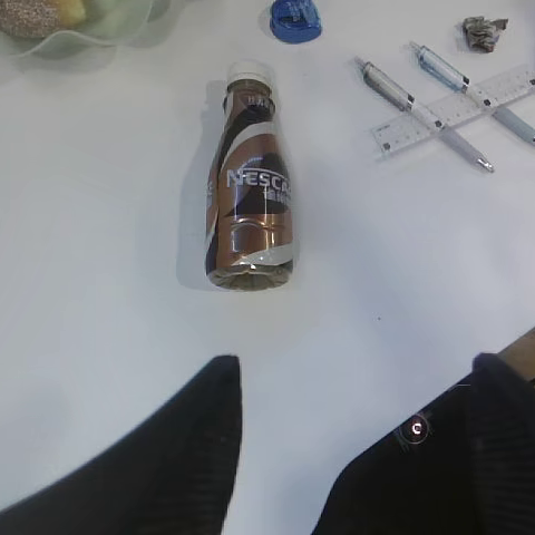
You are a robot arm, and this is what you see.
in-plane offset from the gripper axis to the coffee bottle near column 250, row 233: left: 0.065 m and down: 0.042 m
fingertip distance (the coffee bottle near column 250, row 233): 0.239 m
